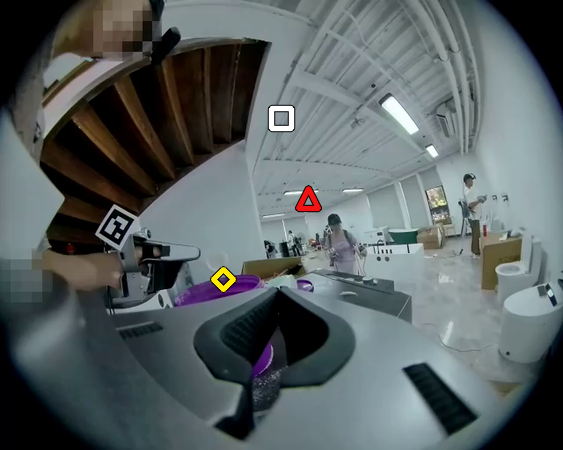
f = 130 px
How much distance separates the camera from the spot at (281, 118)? Somewhere near 1.54 m.
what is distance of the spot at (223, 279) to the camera I'd say 0.29 m.
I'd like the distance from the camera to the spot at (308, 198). Roughly 4.59 m from the viewpoint.
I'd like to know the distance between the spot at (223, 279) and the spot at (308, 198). The distance is about 4.54 m.
